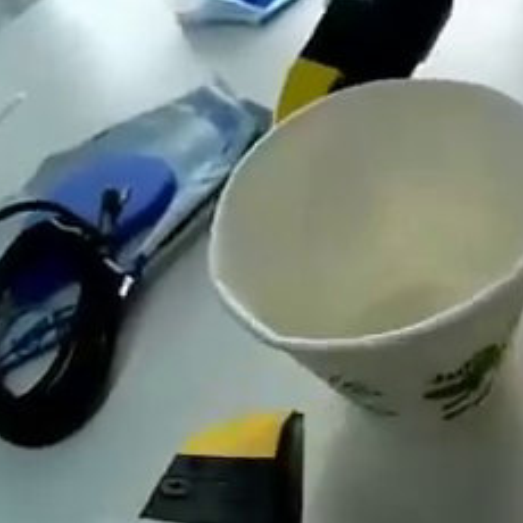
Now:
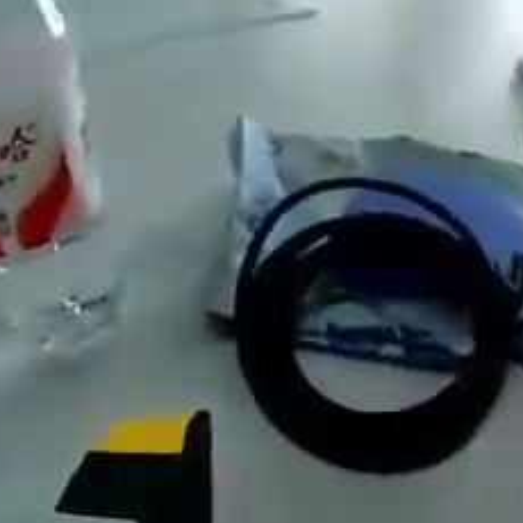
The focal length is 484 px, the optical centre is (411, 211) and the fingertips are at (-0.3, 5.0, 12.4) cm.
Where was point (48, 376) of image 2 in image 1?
out of view
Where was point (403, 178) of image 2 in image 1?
[38, 193]
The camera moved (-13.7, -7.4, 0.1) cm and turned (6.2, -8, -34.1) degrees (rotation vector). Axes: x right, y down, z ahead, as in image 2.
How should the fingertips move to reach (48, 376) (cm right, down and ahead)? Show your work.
Match in image 1: out of view, so can't triangulate
Estimated depth ≈ 13.9 cm
Right of the camera ≈ -14.0 cm
Down from the camera ≈ 6.4 cm
Offset = (right, down, depth) - fingertips = (-14.0, 6.4, 13.9) - (-0.3, 5.0, 12.4) = (-13.7, 1.4, 1.5) cm
Would closing now pinch that exact spot? no
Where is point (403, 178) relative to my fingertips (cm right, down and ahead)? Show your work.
Match in image 1: (38, 193)
Lens distortion: too large to triangulate
Estimated depth ≈ 25.2 cm
Right of the camera = (x - centre x) × depth / focal length = (403 - 411) × 25.2 / 484 = -0.4 cm
Down from the camera = (y - centre y) × depth / focal length = (178 - 211) × 25.2 / 484 = -1.7 cm
Offset = (right, down, depth) - fingertips = (-0.4, -1.7, 25.2) - (-0.3, 5.0, 12.4) = (-0.1, -6.7, 12.8) cm
Would closing now pinch that exact spot? no
